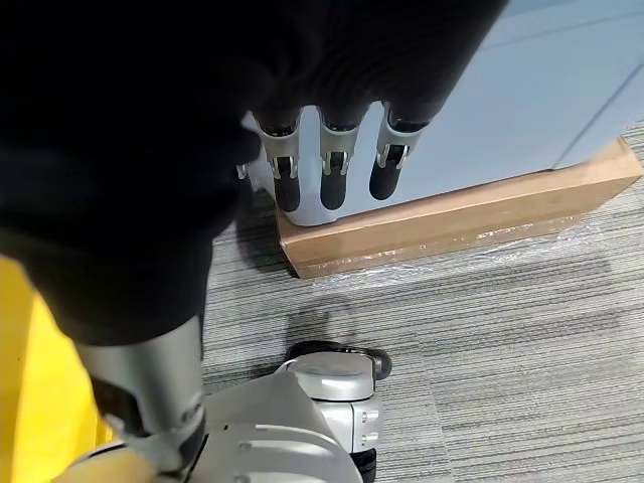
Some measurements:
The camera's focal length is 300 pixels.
Between the point at (443, 372) and the cardboard box at (464, 215), which is at greater depth? Answer in a sentence. Answer: Between the point at (443, 372) and the cardboard box at (464, 215), the one lying at greater depth is the point at (443, 372).
What is the distance between the camera and the point at (509, 97) in mm? Answer in a sentence. Answer: The point at (509, 97) lies at roughly 233 mm from the camera.
Estimate the camera's range to the point at (178, 462). Answer in mm. Answer in a sentence. Answer: The distance between the lens and the point at (178, 462) is 96 mm.
Of the point at (385, 339) and the point at (487, 65), which sits deeper in the scene? Answer in a sentence. Answer: As for the point at (385, 339) and the point at (487, 65), the farther away is the point at (385, 339).
The point at (476, 301) closer than 1000 mm to the lens? Answer: yes
